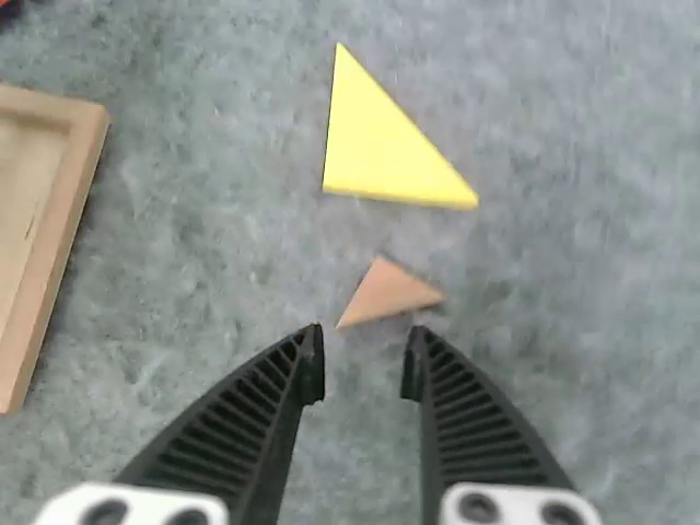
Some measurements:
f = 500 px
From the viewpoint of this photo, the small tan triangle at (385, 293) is 20.7 cm away.
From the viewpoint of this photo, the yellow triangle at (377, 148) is 22.2 cm away.
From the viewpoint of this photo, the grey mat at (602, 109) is 24.8 cm away.
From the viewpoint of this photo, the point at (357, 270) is 21.2 cm away.
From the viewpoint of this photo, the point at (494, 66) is 24.7 cm away.
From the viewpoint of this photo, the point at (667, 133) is 25.0 cm away.
